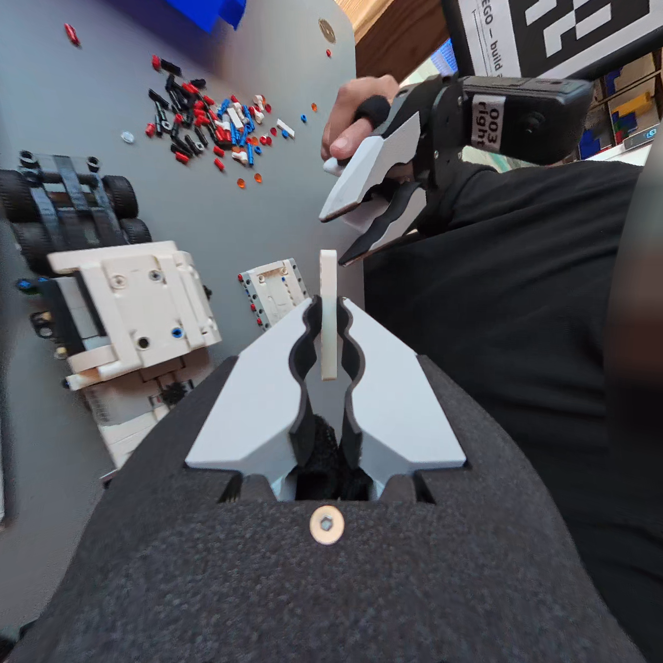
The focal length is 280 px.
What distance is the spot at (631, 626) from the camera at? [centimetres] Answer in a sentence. The camera is separated from the spot at (631, 626) by 24.4 centimeters.
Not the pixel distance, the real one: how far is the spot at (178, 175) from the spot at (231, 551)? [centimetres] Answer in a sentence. The real-world distance between the spot at (178, 175) and the spot at (231, 551) is approximately 30.3 centimeters.
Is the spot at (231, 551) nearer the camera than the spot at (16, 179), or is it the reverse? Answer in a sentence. Between the spot at (16, 179) and the spot at (231, 551), the nearer to the camera turns out to be the spot at (231, 551).
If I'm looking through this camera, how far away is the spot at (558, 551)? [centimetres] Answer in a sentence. From the viewpoint of this photo, the spot at (558, 551) is 5.0 centimeters away.
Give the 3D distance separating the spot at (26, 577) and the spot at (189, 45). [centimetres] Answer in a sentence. The distance of the spot at (26, 577) from the spot at (189, 45) is about 44.9 centimeters.
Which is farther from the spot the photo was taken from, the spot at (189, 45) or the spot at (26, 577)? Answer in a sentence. Comparing how far the spot at (189, 45) and the spot at (26, 577) are from the camera, the farther is the spot at (189, 45).
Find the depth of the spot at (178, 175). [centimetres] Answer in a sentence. The depth of the spot at (178, 175) is 25.6 centimeters.
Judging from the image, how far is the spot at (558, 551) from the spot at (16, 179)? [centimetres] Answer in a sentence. The 3D distance between the spot at (558, 551) and the spot at (16, 179) comes to 28.5 centimeters.
